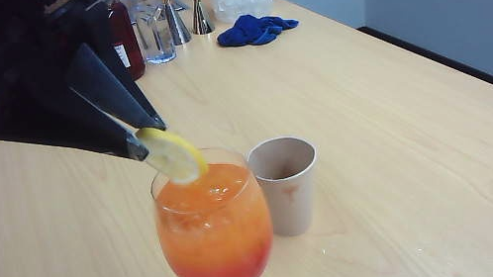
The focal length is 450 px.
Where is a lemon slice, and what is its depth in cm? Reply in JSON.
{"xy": [172, 156], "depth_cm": 29.2}
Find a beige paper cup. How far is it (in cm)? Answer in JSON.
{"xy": [280, 161], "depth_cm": 51.4}
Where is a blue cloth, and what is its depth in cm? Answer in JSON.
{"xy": [249, 30], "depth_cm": 96.3}
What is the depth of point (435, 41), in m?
2.18
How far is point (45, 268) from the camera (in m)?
0.52
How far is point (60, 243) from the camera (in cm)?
54.3
